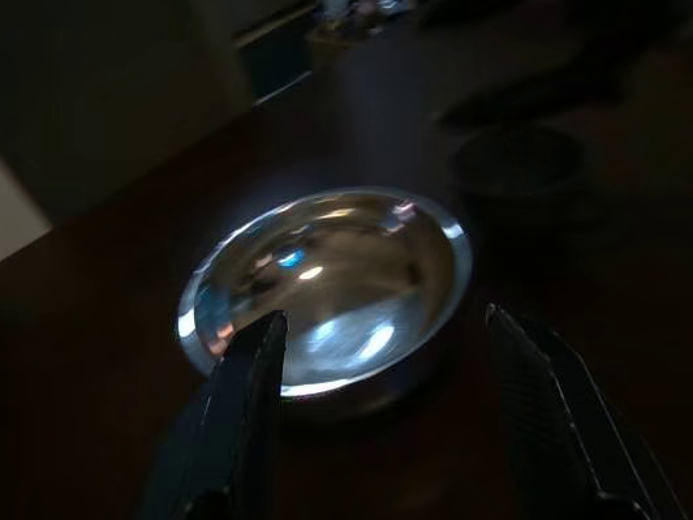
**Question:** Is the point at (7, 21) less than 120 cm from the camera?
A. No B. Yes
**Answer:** B

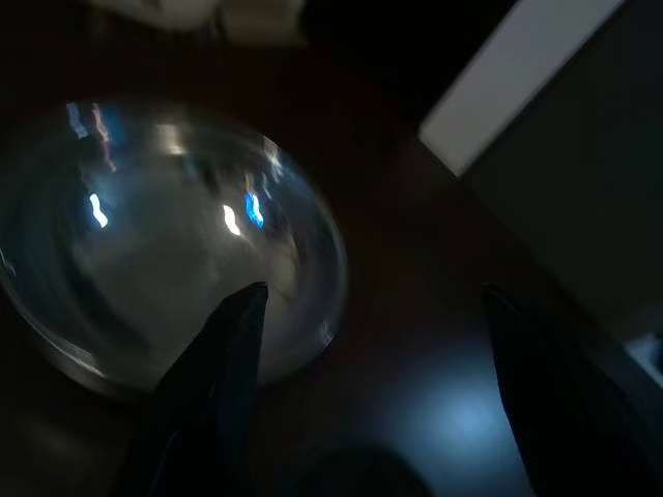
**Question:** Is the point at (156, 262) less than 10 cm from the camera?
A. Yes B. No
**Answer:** B

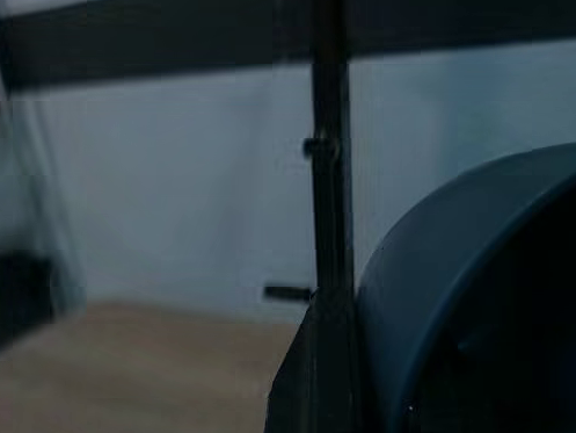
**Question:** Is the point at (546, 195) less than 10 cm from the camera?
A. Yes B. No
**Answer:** A

